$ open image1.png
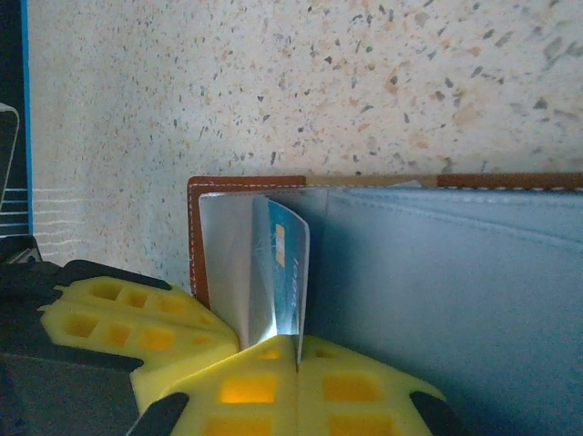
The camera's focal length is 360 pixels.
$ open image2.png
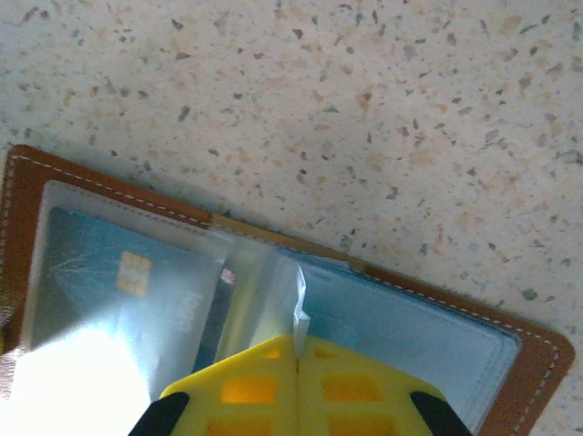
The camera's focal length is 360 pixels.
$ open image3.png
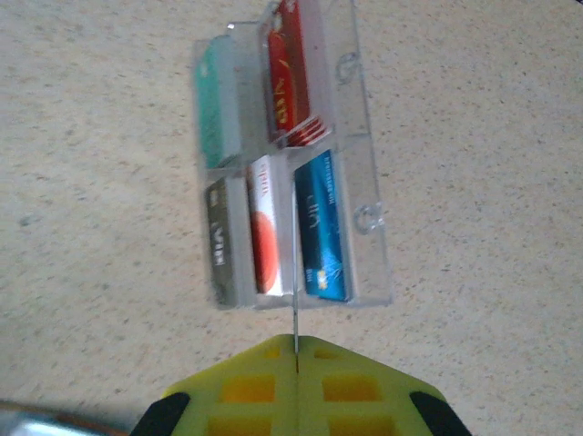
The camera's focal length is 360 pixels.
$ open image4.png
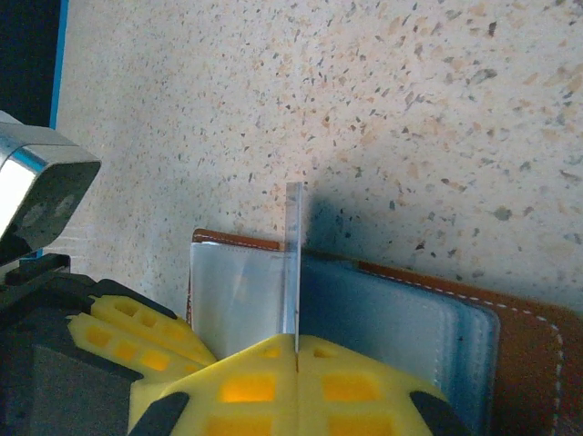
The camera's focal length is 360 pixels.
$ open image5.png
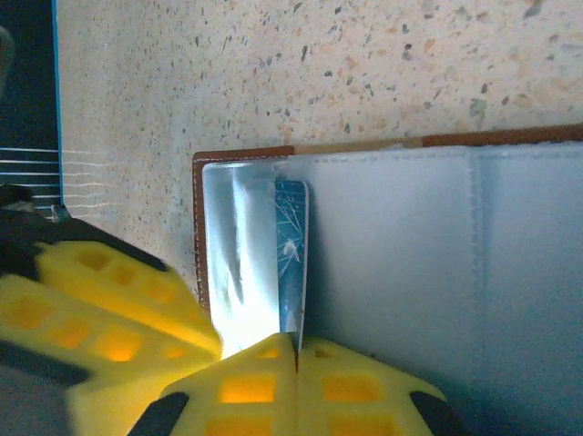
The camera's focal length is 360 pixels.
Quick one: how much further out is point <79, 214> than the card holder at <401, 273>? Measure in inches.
around 12.6 inches
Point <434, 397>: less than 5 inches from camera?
yes
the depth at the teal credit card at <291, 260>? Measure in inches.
around 3.8 inches
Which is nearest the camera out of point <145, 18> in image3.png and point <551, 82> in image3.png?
point <145, 18> in image3.png
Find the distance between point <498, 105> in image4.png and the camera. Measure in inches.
around 3.5 inches
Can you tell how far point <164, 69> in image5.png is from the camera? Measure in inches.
around 7.2 inches
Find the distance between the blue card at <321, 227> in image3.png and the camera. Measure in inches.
around 8.6 inches
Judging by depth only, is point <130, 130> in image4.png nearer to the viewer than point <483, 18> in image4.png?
no
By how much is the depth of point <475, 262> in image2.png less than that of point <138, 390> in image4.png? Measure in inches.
1.0 inches
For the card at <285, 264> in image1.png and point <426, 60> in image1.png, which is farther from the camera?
the card at <285, 264> in image1.png
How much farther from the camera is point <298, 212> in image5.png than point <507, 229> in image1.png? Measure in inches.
1.3 inches
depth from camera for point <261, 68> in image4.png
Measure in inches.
around 6.3 inches
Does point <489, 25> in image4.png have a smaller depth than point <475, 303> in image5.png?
no
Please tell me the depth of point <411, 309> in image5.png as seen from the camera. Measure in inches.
around 3.0 inches
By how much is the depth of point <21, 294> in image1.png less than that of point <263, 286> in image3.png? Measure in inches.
4.4 inches
